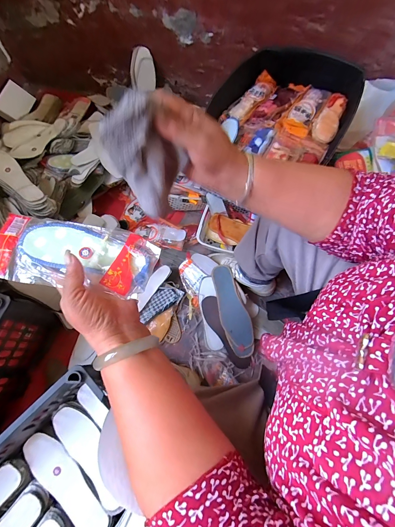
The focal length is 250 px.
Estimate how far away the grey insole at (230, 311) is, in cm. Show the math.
Edges: (215, 267), (250, 356)
True size ≈ 28.8 cm
Apparent size = sqrt((250 - 215)^2 + (356 - 267)^2) = 96 px
Depth = focal length * true size / apparent size = 250 * 28.8 / 96 = 75.0 cm
